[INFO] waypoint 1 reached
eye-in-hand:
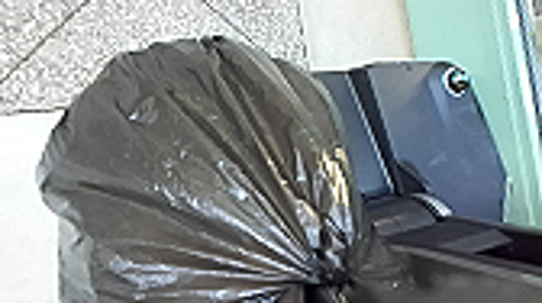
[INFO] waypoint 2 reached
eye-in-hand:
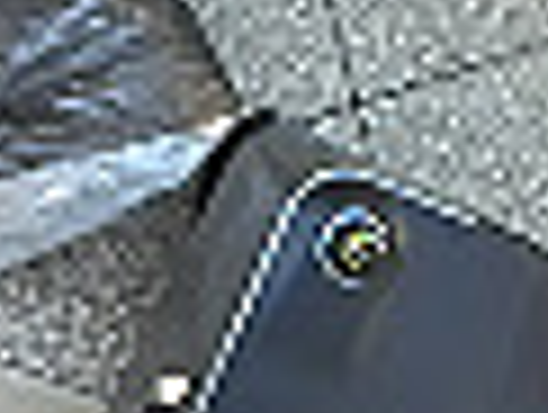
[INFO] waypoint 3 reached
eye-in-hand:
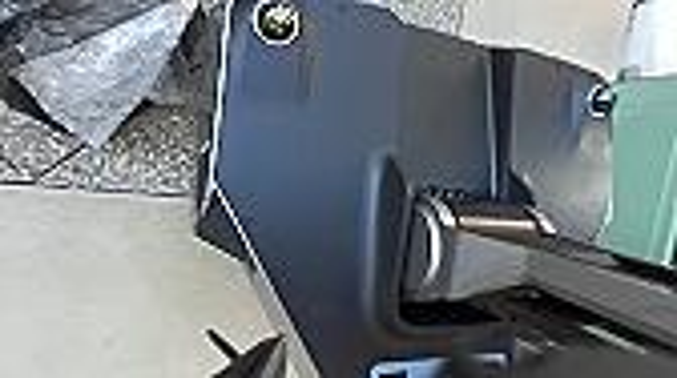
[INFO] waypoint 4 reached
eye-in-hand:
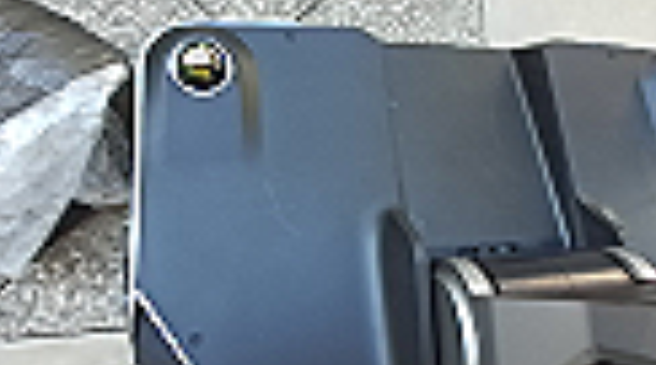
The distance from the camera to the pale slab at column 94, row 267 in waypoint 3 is 65.4 centimeters.
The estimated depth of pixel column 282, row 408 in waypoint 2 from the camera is 59.4 centimeters.
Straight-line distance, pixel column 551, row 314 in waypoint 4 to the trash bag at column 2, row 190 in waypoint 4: 52.1 centimeters.
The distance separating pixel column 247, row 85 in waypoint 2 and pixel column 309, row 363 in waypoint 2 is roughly 35.9 centimeters.
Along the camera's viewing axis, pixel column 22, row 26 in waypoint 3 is 41.7 centimeters out.
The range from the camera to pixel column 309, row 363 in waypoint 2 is 60.3 centimeters.
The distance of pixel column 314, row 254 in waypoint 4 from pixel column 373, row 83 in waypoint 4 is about 19.1 centimeters.
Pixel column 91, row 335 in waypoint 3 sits 66.2 centimeters from the camera.
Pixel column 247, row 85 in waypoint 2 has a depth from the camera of 86.1 centimeters.
